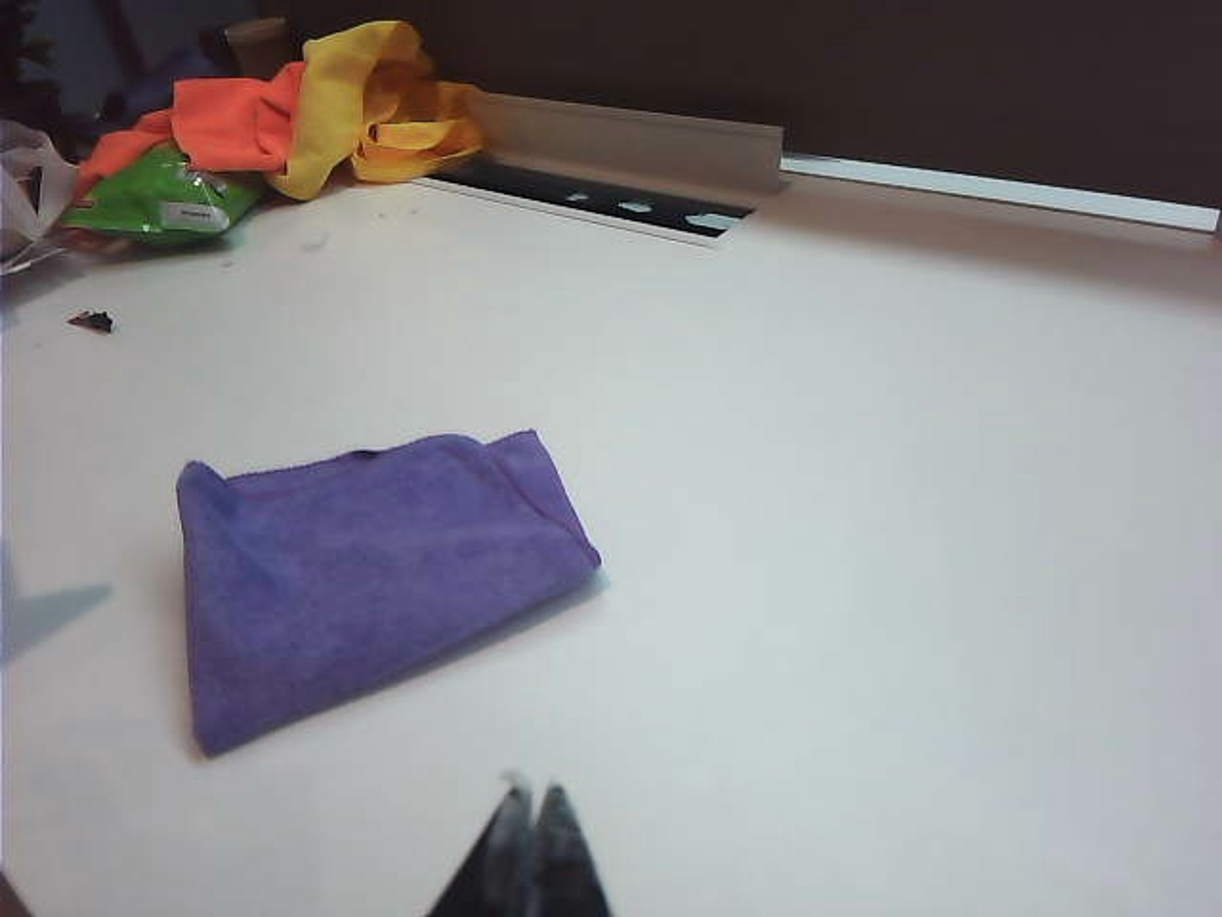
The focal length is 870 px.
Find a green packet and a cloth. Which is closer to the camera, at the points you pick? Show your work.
Green packet: at (161, 197), depth ≈ 75.8 cm
Cloth: at (365, 572), depth ≈ 38.6 cm
Comparison: 38.6 < 75.8
Closer: cloth
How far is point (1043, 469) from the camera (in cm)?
42.1
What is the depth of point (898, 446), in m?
0.448
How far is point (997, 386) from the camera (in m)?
0.479
